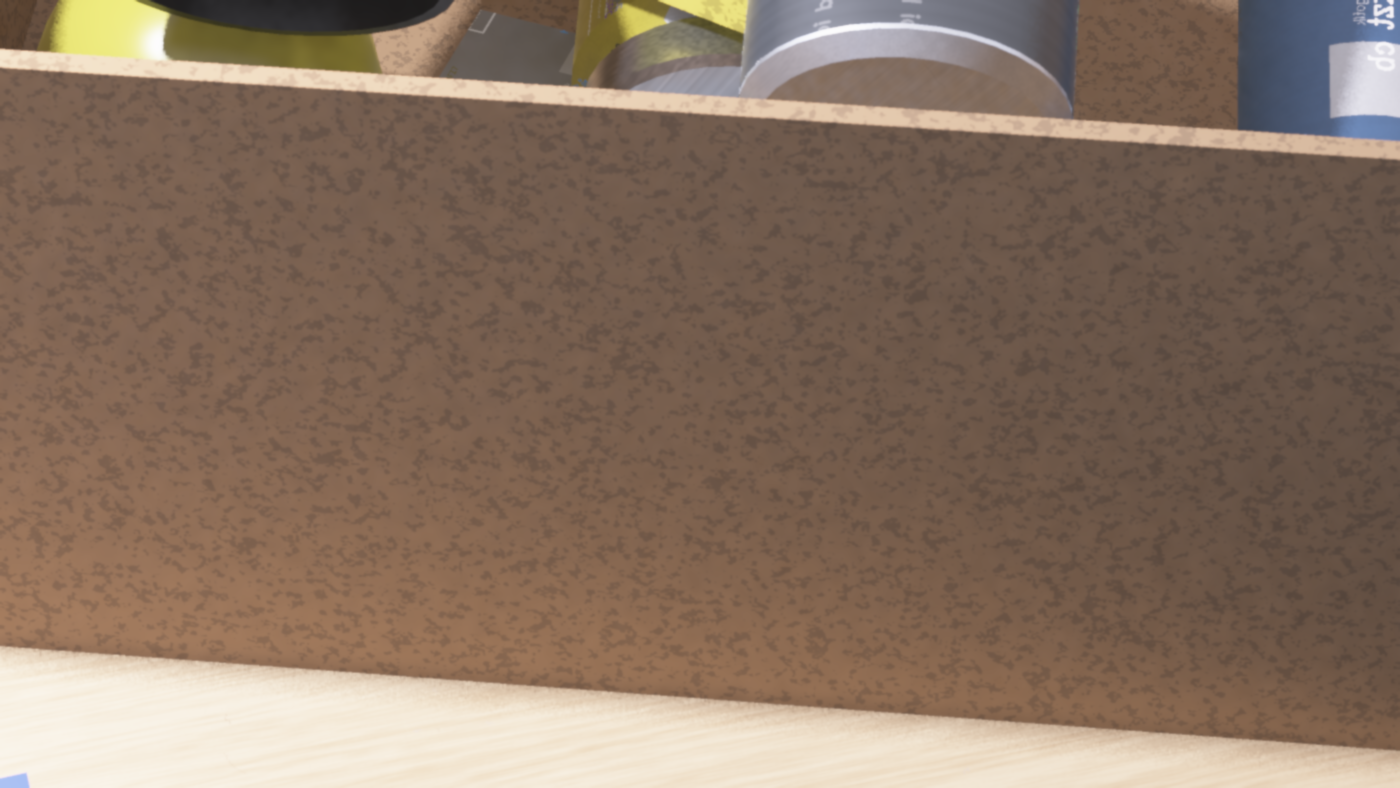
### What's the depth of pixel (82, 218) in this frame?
0.767 metres

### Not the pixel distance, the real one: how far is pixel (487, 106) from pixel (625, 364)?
0.071 metres

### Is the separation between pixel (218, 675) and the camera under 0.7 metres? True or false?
false

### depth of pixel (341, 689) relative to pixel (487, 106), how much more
0.121 metres

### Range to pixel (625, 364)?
0.782 metres

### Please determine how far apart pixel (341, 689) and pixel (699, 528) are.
0.094 metres

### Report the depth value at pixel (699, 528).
0.816 metres

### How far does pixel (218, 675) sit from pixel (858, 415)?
0.163 metres

